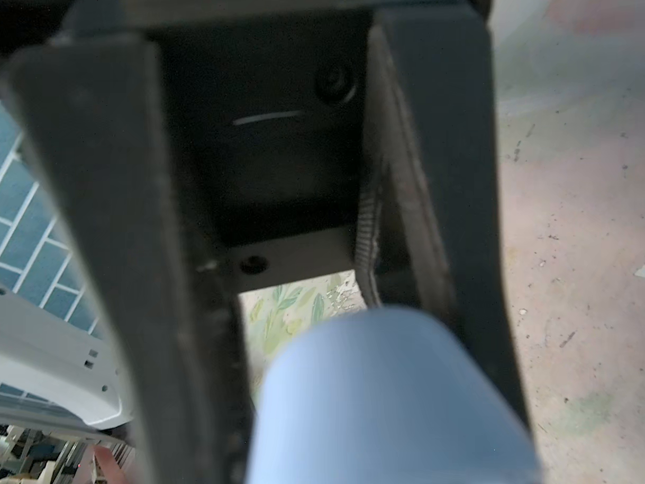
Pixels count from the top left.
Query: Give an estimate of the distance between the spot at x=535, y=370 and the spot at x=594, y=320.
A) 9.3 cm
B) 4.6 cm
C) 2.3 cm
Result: B
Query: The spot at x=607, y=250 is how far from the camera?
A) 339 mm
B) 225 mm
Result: B
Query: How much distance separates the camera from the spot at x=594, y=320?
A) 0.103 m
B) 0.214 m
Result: B
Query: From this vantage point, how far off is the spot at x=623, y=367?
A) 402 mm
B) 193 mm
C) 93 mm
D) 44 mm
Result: B
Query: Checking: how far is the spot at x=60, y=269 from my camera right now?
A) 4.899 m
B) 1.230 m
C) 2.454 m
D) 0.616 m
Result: D
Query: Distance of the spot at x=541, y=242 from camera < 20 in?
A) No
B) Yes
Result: B
